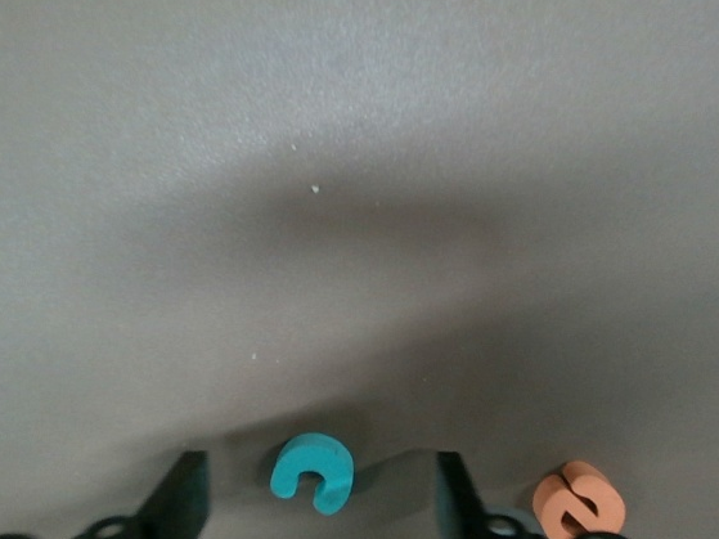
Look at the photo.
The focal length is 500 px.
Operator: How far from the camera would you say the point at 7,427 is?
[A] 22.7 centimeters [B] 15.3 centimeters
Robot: B
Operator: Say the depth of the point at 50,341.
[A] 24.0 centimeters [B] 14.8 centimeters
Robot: B
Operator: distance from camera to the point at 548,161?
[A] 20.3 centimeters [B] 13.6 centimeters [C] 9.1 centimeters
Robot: B
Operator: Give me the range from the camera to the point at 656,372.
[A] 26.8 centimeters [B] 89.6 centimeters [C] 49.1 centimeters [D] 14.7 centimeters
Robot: D
